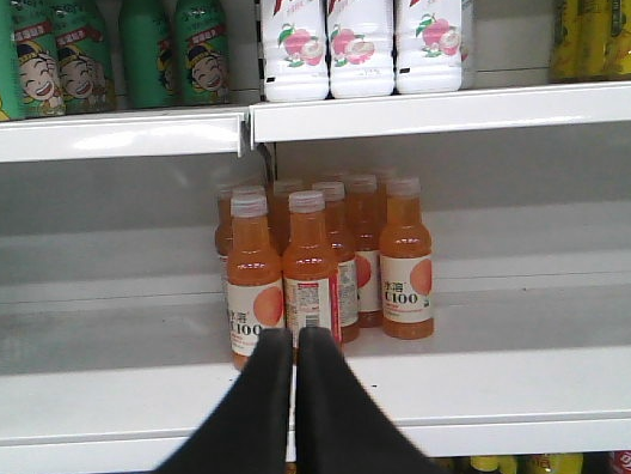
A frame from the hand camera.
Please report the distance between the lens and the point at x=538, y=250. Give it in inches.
34.5 inches
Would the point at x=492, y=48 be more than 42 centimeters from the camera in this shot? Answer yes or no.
yes
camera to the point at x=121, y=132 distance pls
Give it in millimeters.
481 millimeters
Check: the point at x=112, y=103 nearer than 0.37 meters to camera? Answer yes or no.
no
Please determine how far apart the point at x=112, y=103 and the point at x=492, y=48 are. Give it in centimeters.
50.6 centimeters
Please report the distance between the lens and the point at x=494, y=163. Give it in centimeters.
84.5 centimeters
